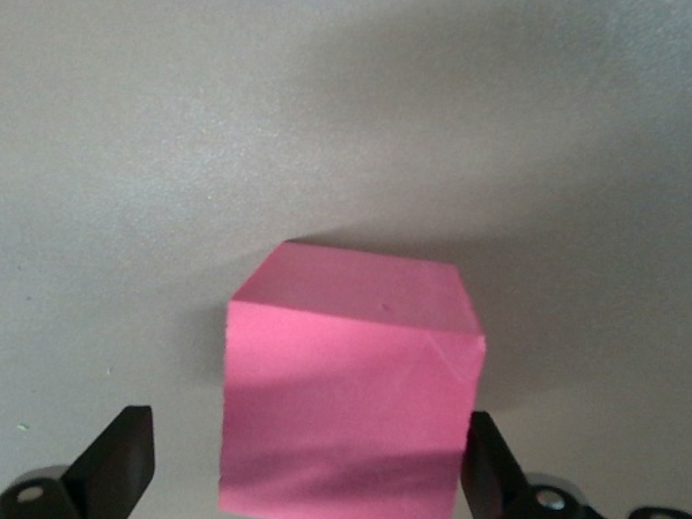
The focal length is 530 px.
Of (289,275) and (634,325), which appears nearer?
(289,275)

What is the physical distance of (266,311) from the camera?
12.2cm

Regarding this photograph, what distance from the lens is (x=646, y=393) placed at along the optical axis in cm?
18.1

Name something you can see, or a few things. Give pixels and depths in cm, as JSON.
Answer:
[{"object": "deep pink block", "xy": [342, 396], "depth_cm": 12.6}]

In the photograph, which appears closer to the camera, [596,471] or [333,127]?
[333,127]

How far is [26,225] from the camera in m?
0.19

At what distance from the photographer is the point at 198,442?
20.5 cm

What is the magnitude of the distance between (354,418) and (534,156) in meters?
0.10

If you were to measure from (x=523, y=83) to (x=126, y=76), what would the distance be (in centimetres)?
12.7

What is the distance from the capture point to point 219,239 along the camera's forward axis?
181 mm

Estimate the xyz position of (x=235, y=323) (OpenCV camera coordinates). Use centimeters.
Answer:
(-2.6, 1.5, 12.4)

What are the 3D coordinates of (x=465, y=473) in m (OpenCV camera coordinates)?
(0.033, 0.059, 0.146)

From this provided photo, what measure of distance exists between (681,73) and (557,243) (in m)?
0.06

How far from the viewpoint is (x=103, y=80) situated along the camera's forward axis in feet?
0.56

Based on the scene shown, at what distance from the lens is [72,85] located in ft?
0.56

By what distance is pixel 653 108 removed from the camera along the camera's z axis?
6.14 inches

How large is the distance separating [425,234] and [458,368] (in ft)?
0.20

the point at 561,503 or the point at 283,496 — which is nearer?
the point at 561,503
